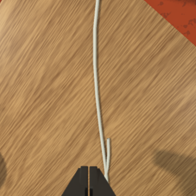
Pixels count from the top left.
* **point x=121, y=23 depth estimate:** 209 mm
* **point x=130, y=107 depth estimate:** 230 mm
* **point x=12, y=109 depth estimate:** 223 mm
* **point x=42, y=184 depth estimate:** 248 mm
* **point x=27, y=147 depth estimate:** 235 mm
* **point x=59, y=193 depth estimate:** 252 mm
